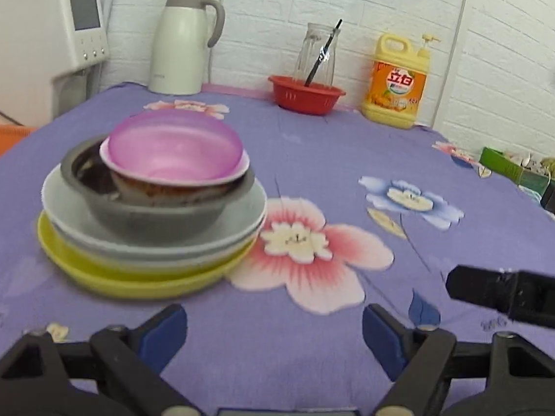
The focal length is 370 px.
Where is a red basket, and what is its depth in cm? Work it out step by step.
Pixel: (290, 93)
Edges: (273, 90), (334, 103)
Span in the image = √((334 − 273)² + (103 − 90)²) = 62 px
Actual span ≈ 14.2 cm
Depth = focal length × actual span / span in the image = 370 × 14.2 / 62 = 84.7 cm
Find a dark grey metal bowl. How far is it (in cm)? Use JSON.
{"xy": [84, 171], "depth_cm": 23.4}
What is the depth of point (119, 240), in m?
0.219
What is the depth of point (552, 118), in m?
1.065
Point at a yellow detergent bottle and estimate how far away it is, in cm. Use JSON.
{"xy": [401, 70], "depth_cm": 82.9}
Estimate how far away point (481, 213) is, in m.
0.474
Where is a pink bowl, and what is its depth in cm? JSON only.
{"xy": [174, 147], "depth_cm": 27.1}
